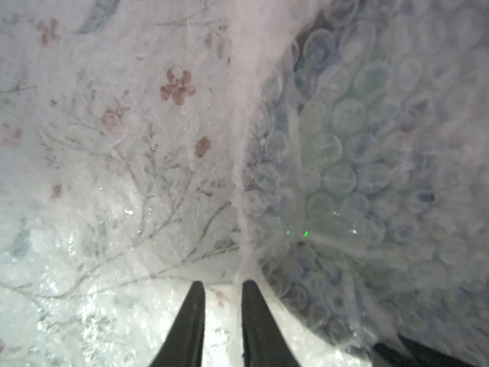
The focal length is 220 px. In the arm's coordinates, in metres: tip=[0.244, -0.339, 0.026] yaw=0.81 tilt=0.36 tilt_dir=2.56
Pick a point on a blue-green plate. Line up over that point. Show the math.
Blue-green plate: at (388, 148)
Where the gripper would land: (232, 267)
Gap right in the image ≈ 0.064 m
Gap up in the image ≈ 0.057 m
Image right, in the arm's axes = (cos(yaw), sin(yaw)) = (cos(0.81), sin(0.81)) = (0.689, 0.724)
Image up, in the arm's axes = (-sin(yaw), cos(yaw)) = (-0.724, 0.689)
Move = gap right * image right + gap up * image up = 0.064 * (0.689, 0.724) + 0.057 * (-0.724, 0.689) = (0.003, 0.086) m
Target = tip + move = (0.244, -0.339) + (0.003, 0.086) = (0.247, -0.253) m
Distance to move = sqrt(0.003^2 + 0.086^2) = 0.086 m
Lined up before the move (within 0.02 m)? 0.086 >= 0.02, so no
